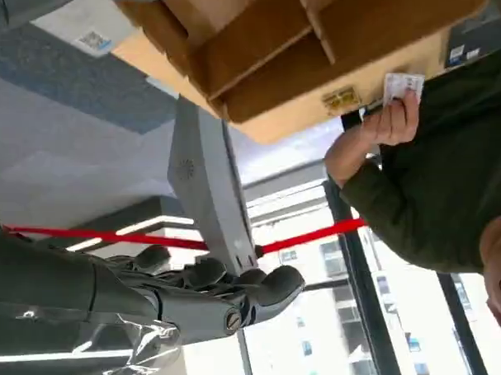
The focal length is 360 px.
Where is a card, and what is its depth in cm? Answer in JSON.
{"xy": [402, 86], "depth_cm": 58.9}
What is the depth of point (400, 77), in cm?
56.4
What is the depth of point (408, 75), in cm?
56.5
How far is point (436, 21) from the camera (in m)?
0.229
